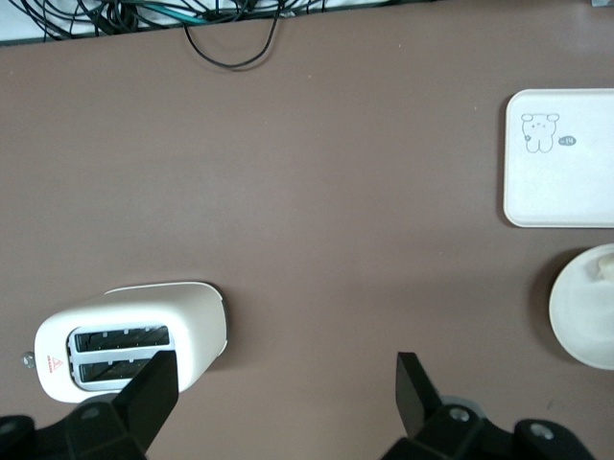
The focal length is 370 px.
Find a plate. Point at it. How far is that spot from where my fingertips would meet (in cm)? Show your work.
Where the fingertips would meet: pixel (286, 374), depth ~ 16.4 cm
Plate: pixel (585, 321), depth ~ 60.9 cm
Forward = object depth - fingertip depth = 60.9 - 16.4 = 44.5 cm
Right of the fingertips ~ 46.6 cm
Down from the fingertips ~ 8.2 cm
Total distance = sqrt(forward**2 + right**2 + down**2) = sqrt(44.5**2 + 46.6**2 + 8.2**2) = 65.0 cm
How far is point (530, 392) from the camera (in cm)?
61.9
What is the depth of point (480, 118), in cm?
60.5
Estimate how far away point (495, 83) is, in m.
0.602
